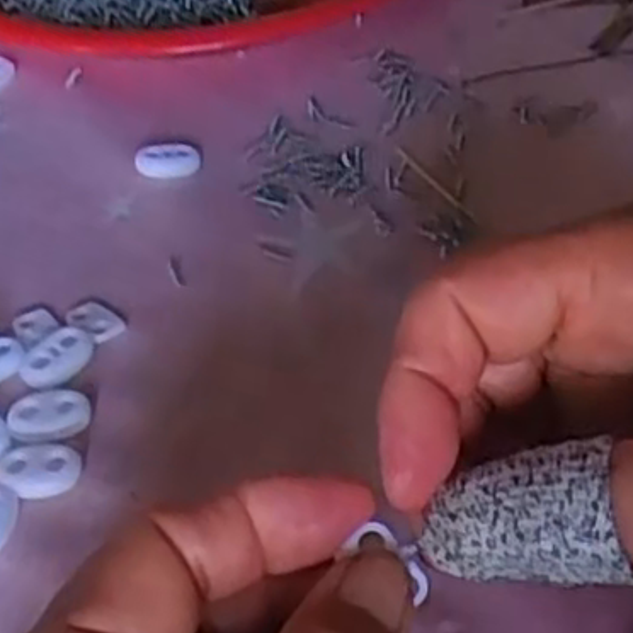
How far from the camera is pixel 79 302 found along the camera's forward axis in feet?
1.160

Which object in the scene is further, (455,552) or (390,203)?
(390,203)

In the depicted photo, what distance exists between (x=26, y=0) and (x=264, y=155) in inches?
5.52

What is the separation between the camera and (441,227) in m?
0.369

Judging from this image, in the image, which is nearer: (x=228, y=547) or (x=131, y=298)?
(x=228, y=547)

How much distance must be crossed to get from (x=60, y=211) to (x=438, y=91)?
0.481 ft

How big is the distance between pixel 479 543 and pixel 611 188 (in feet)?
0.669

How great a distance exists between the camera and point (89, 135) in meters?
0.421

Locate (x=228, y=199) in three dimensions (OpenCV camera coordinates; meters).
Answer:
(-0.030, -0.040, 0.385)

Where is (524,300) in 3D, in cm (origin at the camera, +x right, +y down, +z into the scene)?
(4.0, -0.3, 21.5)

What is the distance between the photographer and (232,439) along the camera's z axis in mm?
306

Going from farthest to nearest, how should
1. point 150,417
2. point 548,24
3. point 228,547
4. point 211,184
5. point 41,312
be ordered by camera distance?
point 548,24, point 211,184, point 41,312, point 150,417, point 228,547

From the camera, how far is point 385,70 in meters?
0.435

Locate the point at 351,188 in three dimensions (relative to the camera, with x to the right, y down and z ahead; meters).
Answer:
(0.012, -0.044, 0.388)

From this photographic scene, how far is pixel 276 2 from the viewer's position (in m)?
0.488

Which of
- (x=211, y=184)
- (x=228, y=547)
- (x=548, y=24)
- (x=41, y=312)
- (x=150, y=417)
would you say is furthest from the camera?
(x=548, y=24)

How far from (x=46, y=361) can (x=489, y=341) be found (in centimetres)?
15.7

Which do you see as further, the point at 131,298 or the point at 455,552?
the point at 131,298

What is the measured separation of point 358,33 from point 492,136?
0.081 m

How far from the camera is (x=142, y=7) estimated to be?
0.460 m

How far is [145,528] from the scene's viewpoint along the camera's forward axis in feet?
0.662

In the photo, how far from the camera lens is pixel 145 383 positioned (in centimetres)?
32.7

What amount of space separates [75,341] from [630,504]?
189 mm
